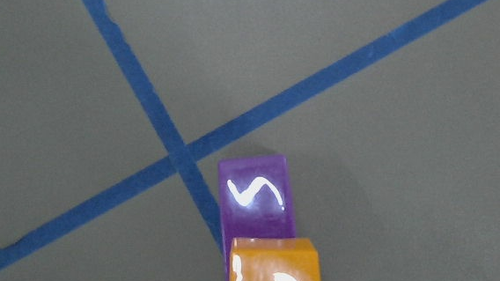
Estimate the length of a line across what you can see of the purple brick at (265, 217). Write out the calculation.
Actual span ≈ 3.1 cm
Edges: (221, 221), (293, 215)
Span in the image = √((293 - 221)² + (221 - 215)²) = 72 px
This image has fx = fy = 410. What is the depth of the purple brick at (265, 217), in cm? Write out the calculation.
Distance = focal length · actual span / span in the image = 410 · 3.1 / 72 = 17.7 cm
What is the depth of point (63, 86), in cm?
21.1
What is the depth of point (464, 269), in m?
0.198
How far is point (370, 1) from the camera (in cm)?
20.7
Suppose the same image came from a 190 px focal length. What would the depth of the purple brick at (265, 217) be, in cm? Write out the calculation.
Distance = focal length · actual span / span in the image = 190 · 3.1 / 72 = 8.2 cm
